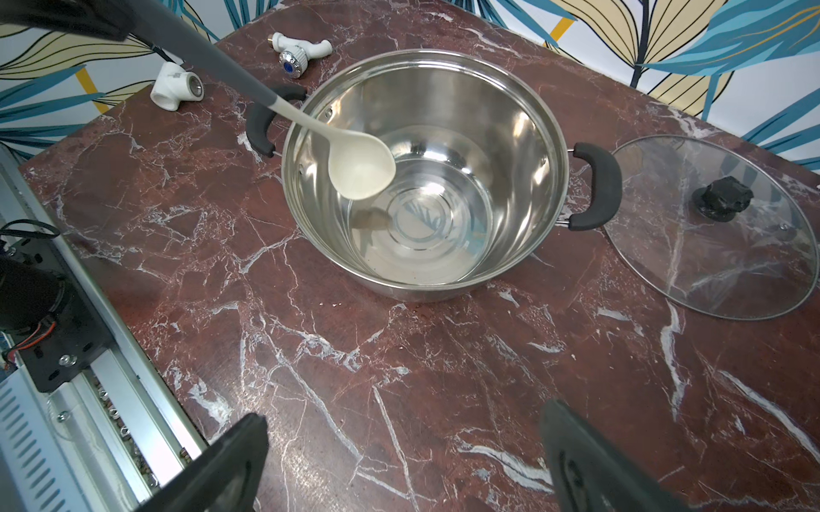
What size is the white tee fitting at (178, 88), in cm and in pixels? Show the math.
Physical size ≈ 6.5 cm
Opposite edges: (168, 110), (187, 71)
Size in the image = √((187 - 168)² + (110 - 71)²) = 43 px
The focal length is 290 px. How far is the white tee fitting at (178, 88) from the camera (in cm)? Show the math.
Depth = focal length × physical size / size in the image = 290 × 6.5 / 43 = 43.8 cm
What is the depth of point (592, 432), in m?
0.076
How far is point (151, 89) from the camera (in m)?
0.480
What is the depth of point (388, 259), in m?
0.349
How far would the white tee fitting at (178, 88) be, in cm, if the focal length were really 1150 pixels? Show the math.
Depth = focal length × physical size / size in the image = 1150 × 6.5 / 43 = 173.8 cm
